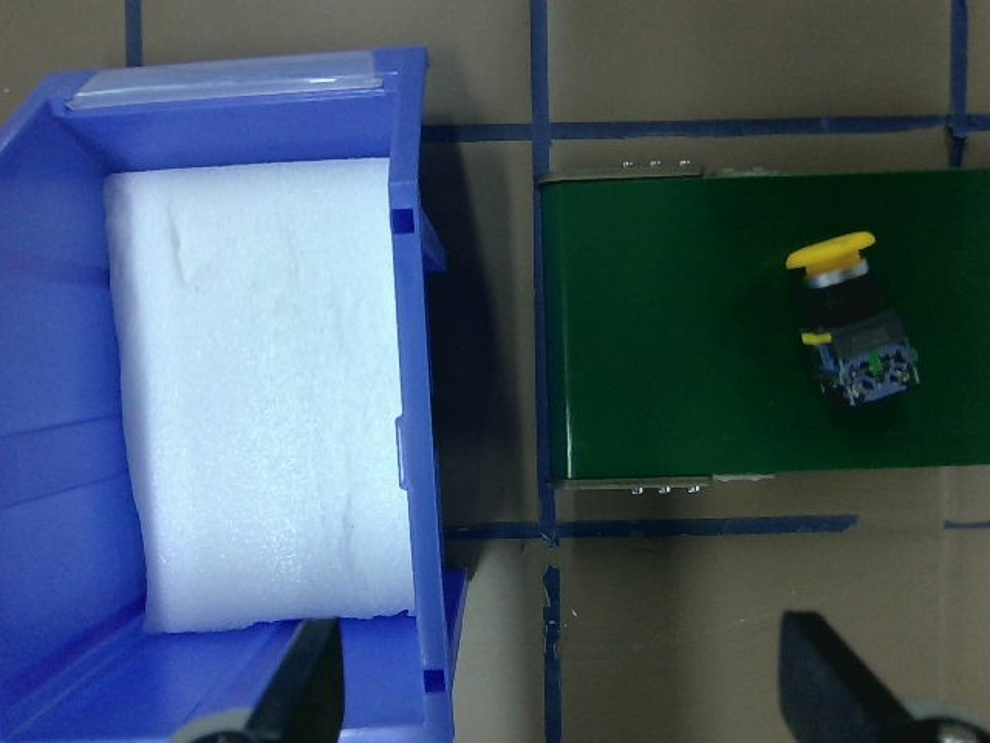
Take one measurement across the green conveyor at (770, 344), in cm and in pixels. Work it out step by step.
Real span ≈ 14.3 cm
Edges: (765, 177), (774, 471)
Span in the image = √((774 − 765)² + (471 − 177)²) = 294 px
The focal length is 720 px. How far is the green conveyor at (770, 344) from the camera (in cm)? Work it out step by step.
Distance from the camera = focal length × real span ÷ span in the image = 720 × 14.3 ÷ 294 = 35.0 cm
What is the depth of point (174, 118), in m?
0.359
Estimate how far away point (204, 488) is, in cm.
39.2
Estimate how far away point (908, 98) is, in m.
0.416
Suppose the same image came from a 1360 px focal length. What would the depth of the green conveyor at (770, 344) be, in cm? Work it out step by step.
Distance from the camera = focal length × real span ÷ span in the image = 1360 × 14.3 ÷ 294 = 66.1 cm
